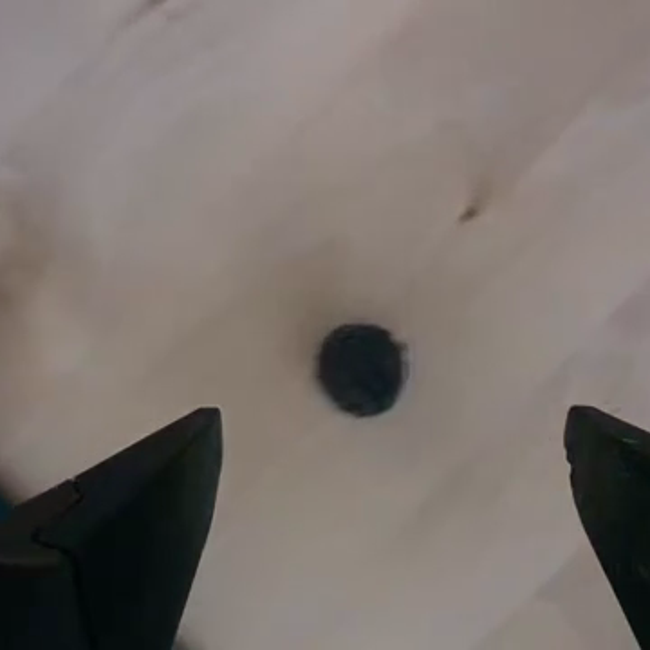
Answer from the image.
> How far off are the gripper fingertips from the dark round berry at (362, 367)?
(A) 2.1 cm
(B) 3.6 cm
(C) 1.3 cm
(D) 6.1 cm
B
